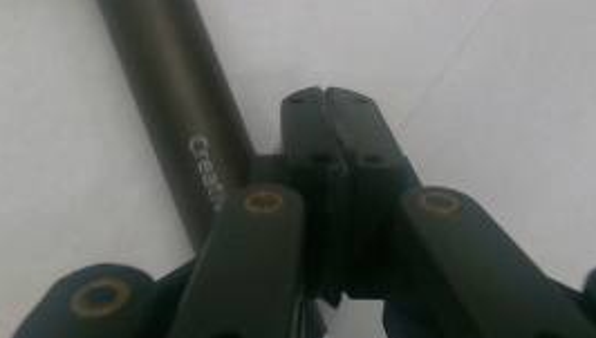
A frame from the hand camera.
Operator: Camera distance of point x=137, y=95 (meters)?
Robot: Looks like 0.098 m.
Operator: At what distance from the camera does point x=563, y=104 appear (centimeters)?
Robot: Point x=563, y=104 sits about 13.4 cm away.
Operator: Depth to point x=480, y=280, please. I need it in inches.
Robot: That's 2.5 in.
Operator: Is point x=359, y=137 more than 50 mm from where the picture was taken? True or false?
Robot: true
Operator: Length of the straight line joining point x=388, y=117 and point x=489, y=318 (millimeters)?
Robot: They're about 71 mm apart.
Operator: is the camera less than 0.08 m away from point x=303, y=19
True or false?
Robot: false
